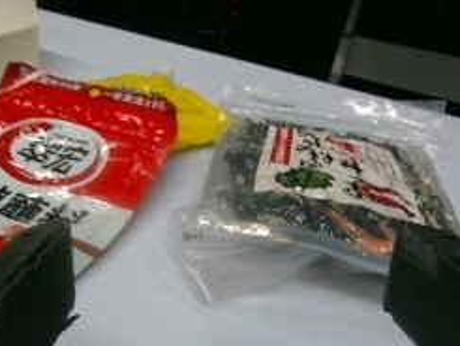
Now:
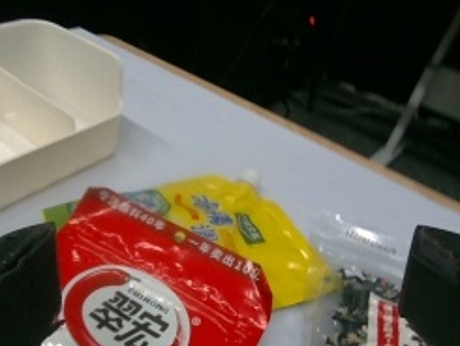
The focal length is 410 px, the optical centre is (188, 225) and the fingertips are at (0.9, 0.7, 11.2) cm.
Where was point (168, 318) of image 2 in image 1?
[88, 147]
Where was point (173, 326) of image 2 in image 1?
[93, 151]
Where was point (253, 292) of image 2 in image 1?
[162, 119]
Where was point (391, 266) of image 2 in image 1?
[290, 115]
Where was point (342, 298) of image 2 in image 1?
[247, 130]
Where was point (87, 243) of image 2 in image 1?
[10, 106]
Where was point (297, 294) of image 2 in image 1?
[208, 137]
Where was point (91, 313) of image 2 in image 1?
[18, 151]
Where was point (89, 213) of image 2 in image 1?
[10, 85]
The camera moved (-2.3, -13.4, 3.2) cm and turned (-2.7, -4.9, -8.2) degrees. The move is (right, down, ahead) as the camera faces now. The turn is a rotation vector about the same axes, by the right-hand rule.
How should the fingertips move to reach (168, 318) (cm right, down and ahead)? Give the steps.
In image 1: (88, 147)
Lens distortion: small
Without the rotation = (88, 147) rotated by (2.7, 4.9, 8.2) degrees = (137, 117)
Parallax in y = 117 - 318 = -201 px
Pixels from centre = 117 - 225 = -108 px
Depth = (focal length * move down - pixels from centre * move ahead) / parallax = (410 * (-13.4) - (-108) * 3.2) / (-201) = (-5494 - (-345.6)) / (-201) = -5148.4 / (-201) = 25.6 cm
Right of the camera = (x - centre x) * depth / focal length = (168 - 188) * 25.6 / 410 = -1.2 cm
Down from the camera = (y - centre y) * depth / focal length = (318 - 225) * 25.6 / 410 = 5.8 cm
From the fingertips = (right, down, depth) - fingertips = (-1.2, 5.8, 25.6) - (0.9, 0.7, 11.2) = (-2.1, 5.1, 14.4) cm
Between the fingers? no
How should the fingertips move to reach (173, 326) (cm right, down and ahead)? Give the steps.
In image 1: (93, 151)
Lens distortion: small
Without the rotation = (93, 151) rotated by (2.7, 4.9, 8.2) degrees = (141, 122)
Parallax in y = 122 - 326 = -204 px
Pixels from centre = 122 - 225 = -103 px
Depth = (focal length * move down - pixels from centre * move ahead) / parallax = (410 * (-13.4) - (-103) * 3.2) / (-204) = (-5494 - (-329.6)) / (-204) = -5164.4 / (-204) = 25.3 cm
Right of the camera = (x - centre x) * depth / focal length = (173 - 188) * 25.3 / 410 = -0.9 cm
Down from the camera = (y - centre y) * depth / focal length = (326 - 225) * 25.3 / 410 = 6.2 cm
From the fingertips = (right, down, depth) - fingertips = (-0.9, 6.2, 25.3) - (0.9, 0.7, 11.2) = (-1.8, 5.5, 14.1) cm
Between the fingers? no
